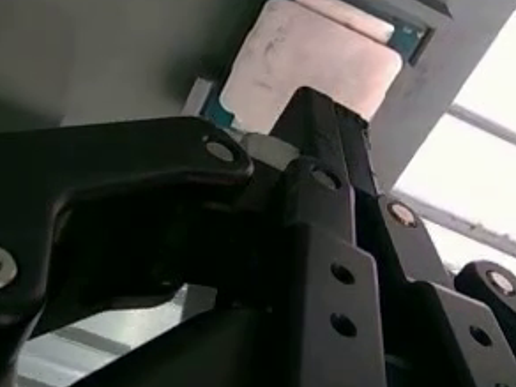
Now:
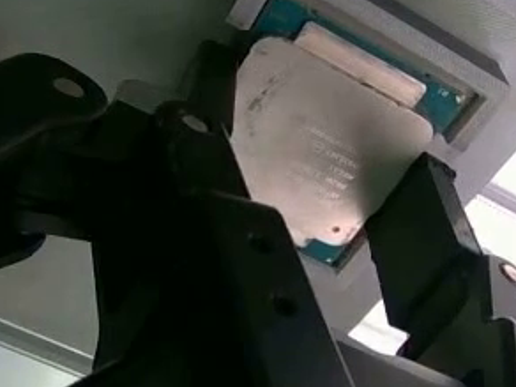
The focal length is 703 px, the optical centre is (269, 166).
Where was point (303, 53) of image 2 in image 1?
[301, 8]
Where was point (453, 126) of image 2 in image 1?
[414, 55]
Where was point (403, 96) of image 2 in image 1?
[378, 34]
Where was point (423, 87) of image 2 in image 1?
[391, 27]
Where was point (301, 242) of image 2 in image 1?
hidden
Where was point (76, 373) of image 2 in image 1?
hidden
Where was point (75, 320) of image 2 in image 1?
hidden
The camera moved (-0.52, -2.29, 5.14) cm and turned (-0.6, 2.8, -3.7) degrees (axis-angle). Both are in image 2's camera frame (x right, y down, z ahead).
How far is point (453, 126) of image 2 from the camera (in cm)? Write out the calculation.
Same point in image 1: (414, 55)
Lens distortion: small
Corrected for the turn = (414, 55) rotated by (0.6, -2.8, 3.7) degrees = (386, 57)
Parallax in y = 57 - 126 = -69 px
Pixels from centre = 57 - 166 = -109 px
Depth = (focal length * move down - pixels from centre * move ahead) / parallax = (703 * (-2.29) - (-109) * 5.14) / (-69) = (-1609.87 - (-560.26)) / (-69) = -1049.61 / (-69) = 15.2 cm
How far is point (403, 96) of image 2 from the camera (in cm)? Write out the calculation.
Same point in image 1: (378, 34)
Lens distortion: small
Corrected for the turn = (378, 34) rotated by (0.6, -2.8, 3.7) degrees = (352, 33)
Parallax in y = 33 - 96 = -63 px
Pixels from centre = 33 - 166 = -133 px
Depth = (focal length * move down - pixels from centre * move ahead) / parallax = (703 * (-2.29) - (-133) * 5.14) / (-63) = (-1609.87 - (-683.62)) / (-63) = -926.25 / (-63) = 14.7 cm
